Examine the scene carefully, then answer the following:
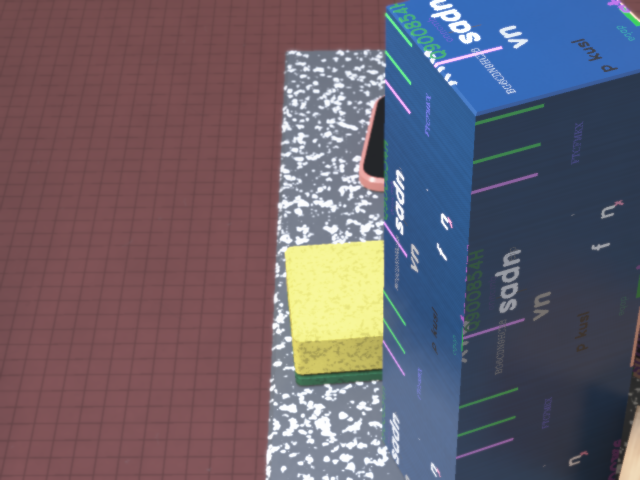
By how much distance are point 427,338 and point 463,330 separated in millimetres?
38

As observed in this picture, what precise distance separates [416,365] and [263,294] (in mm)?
1090

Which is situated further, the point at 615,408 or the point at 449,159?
the point at 615,408

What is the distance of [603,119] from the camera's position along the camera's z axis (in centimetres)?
47.8

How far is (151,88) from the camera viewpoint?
194.8cm

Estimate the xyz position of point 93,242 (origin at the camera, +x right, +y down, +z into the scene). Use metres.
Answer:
(-0.253, 0.003, 1.727)

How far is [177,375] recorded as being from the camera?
5.146 ft

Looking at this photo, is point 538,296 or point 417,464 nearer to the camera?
point 538,296

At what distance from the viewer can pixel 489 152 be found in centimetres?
46.8

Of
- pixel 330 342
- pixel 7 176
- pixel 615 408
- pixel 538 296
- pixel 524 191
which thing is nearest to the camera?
pixel 524 191

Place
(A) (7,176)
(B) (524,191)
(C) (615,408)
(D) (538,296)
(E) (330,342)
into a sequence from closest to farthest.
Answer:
(B) (524,191), (D) (538,296), (C) (615,408), (E) (330,342), (A) (7,176)

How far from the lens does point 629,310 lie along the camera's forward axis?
542 millimetres

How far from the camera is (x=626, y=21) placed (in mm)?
491

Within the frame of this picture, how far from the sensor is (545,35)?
486 mm

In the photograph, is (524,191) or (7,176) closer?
(524,191)

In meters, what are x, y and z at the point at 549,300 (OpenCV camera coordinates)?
(0.078, 0.020, 0.522)

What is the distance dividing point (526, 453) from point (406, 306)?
0.071 m

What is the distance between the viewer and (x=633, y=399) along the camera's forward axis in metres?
0.655

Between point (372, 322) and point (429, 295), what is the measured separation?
0.116 metres

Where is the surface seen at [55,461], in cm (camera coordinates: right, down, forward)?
(-25.4, 21.3, 148.5)

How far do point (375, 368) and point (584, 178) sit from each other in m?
0.195

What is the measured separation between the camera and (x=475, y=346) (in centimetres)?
52.2

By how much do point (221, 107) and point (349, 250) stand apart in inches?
49.10
